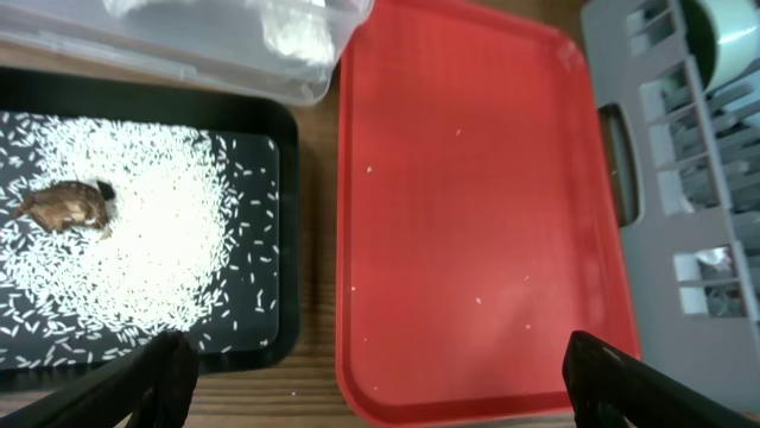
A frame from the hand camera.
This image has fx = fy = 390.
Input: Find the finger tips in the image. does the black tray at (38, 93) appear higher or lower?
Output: The black tray at (38, 93) is higher in the image.
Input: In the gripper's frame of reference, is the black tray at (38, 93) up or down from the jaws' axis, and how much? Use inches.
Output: Move 1.3 in up.
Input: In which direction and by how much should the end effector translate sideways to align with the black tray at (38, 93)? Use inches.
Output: Maybe 8.8 in to the left.
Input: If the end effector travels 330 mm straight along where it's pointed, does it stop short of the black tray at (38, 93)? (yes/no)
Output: no
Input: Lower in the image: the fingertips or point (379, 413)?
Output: Point (379, 413) is lower in the image.
